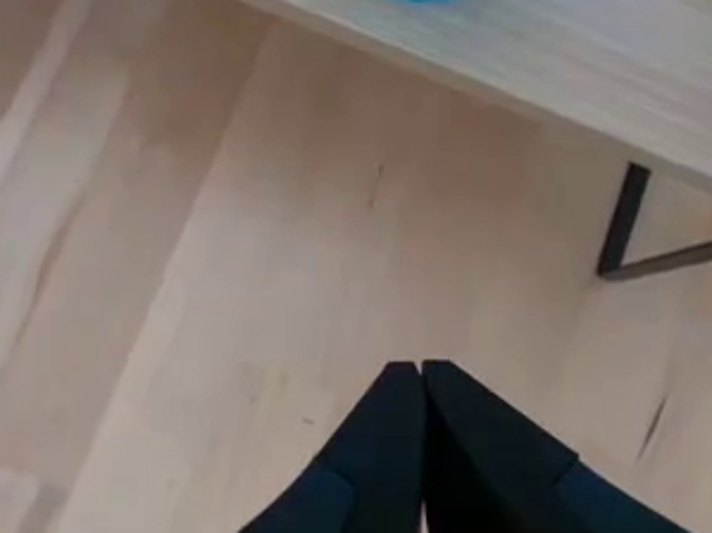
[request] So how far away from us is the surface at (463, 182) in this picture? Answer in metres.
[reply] about 0.370 m
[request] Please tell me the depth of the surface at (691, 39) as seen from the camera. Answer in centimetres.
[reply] about 23.2 cm
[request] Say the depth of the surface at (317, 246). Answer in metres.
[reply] about 0.357 m
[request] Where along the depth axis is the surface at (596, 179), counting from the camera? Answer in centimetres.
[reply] about 37.9 cm
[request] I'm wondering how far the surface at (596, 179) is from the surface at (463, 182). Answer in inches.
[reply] about 2.6 in
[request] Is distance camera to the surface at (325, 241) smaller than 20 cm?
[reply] no
